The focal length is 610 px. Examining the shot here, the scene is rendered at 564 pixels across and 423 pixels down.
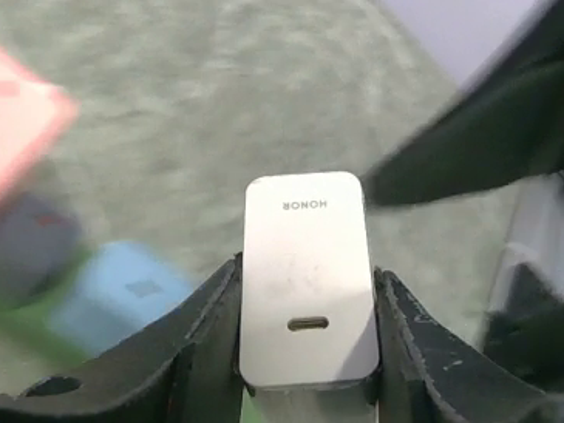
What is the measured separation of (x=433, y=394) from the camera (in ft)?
0.24

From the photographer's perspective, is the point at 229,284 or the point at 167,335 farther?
the point at 229,284

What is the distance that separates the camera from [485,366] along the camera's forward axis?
3.32 inches

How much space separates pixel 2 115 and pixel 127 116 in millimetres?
151

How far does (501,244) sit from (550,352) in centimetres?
14.0

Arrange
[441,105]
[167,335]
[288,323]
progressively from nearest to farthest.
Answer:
[167,335], [288,323], [441,105]

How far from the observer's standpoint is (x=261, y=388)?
0.12 m

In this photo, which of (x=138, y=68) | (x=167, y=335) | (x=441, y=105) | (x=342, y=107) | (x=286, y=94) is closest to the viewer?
(x=167, y=335)

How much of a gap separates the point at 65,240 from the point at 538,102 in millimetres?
178

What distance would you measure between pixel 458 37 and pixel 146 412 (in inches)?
25.40

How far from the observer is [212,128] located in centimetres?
40.5

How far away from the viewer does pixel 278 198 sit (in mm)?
147

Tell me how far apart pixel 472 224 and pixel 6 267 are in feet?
1.35

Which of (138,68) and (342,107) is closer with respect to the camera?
(138,68)

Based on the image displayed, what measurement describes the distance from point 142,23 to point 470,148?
29.3cm

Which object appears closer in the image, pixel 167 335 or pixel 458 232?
pixel 167 335

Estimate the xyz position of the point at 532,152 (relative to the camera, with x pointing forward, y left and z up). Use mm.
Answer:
(196, -84, 20)

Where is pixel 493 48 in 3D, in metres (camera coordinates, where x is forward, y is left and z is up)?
(0.632, -0.228, 0.176)

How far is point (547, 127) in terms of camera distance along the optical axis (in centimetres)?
18.9

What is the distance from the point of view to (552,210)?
64.5cm

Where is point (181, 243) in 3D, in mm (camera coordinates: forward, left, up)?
(350, 56, -18)

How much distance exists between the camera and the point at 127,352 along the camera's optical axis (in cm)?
9.2

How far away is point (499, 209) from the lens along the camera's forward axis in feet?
1.91
